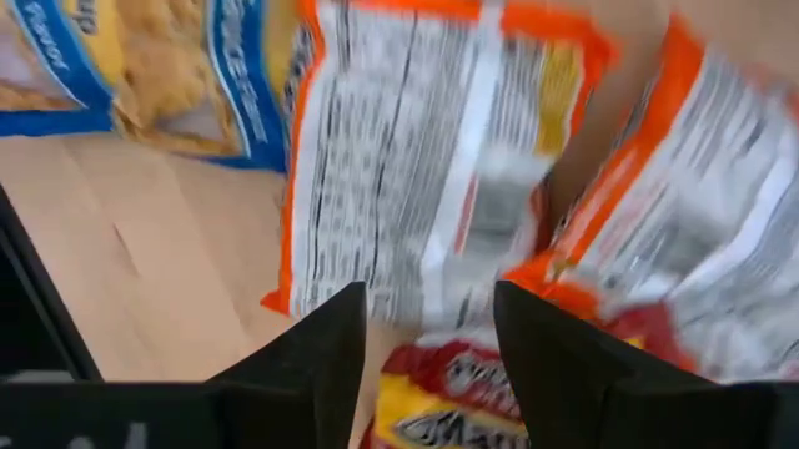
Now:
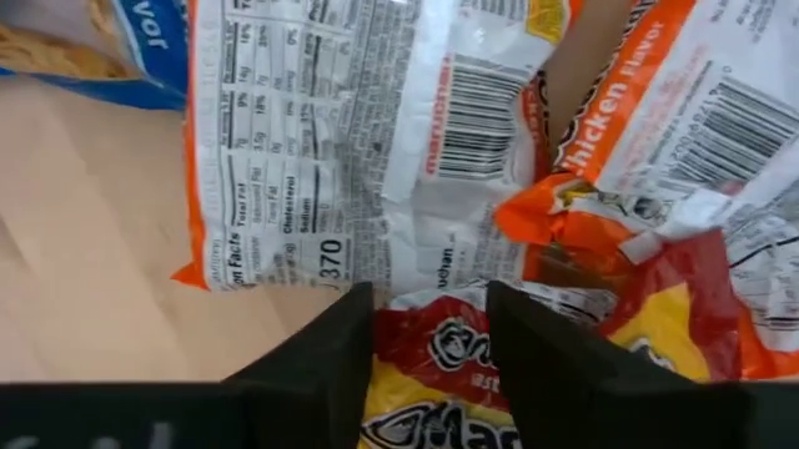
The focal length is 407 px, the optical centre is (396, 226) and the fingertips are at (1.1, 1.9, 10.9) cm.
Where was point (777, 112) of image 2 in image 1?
[711, 227]
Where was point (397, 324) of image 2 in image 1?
[423, 357]
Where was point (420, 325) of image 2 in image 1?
[439, 358]
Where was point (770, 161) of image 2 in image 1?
[706, 259]
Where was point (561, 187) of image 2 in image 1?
[553, 263]
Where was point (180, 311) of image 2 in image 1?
[254, 323]
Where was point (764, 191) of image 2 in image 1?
[702, 279]
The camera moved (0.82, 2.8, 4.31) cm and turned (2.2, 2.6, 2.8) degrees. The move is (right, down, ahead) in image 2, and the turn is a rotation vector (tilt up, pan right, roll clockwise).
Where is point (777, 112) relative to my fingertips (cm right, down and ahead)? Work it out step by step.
In image 1: (711, 227)
Lens distortion: small
Without the rotation = (711, 227) rotated by (-2.2, -2.6, -2.8) degrees = (683, 228)
Parallax in y = 228 - 112 = 116 px
Pixels from centre = 228 - 226 = 2 px
Depth = (focal length * move down - pixels from centre * move ahead) / parallax = (407 * 2.8 - 2 * 4.31) / 116 = (1139.6 - 8.62) / 116 = 1130.98 / 116 = 9.7 cm
Right of the camera = (x - centre x) * depth / focal length = (777 - 396) * 9.7 / 407 = 9.1 cm
Down from the camera = (y - centre y) * depth / focal length = (112 - 226) * 9.7 / 407 = -2.7 cm
Offset = (right, down, depth) - fingertips = (9.1, -2.7, 9.7) - (1.1, 1.9, 10.9) = (8.0, -4.6, -1.2) cm
Is that point where the fingertips would close? no
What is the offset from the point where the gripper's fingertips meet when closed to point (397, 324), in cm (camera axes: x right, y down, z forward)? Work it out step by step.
In image 1: (423, 357)
Lens distortion: small
Without the rotation = (423, 357) rotated by (-2.2, -2.6, -2.8) degrees = (412, 373)
Parallax in y = 373 - 324 = 49 px
Pixels from centre = 373 - 226 = 147 px
Depth = (focal length * move down - pixels from centre * move ahead) / parallax = (407 * 2.8 - 147 * 4.31) / 49 = (1139.6 - 633.57) / 49 = 506.03 / 49 = 10.3 cm
Right of the camera = (x - centre x) * depth / focal length = (397 - 396) * 10.3 / 407 = 0.0 cm
Down from the camera = (y - centre y) * depth / focal length = (324 - 226) * 10.3 / 407 = 2.5 cm
Offset = (right, down, depth) - fingertips = (0.0, 2.5, 10.3) - (1.1, 1.9, 10.9) = (-1.1, 0.6, -0.6) cm
Is that point where the fingertips would close? yes
